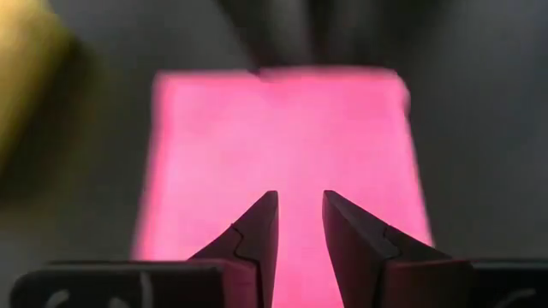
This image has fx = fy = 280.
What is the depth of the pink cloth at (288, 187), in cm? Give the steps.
Physical size ≈ 17.7 cm
Endpoints: (147, 187), (419, 187)
Size in pixels = 419 - 147 = 272 px
Depth = focal length * physical size / size in pixels = 280 * 17.7 / 272 = 18.2 cm
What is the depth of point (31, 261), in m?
0.17
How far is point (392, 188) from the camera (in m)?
0.17
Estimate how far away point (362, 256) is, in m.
0.07
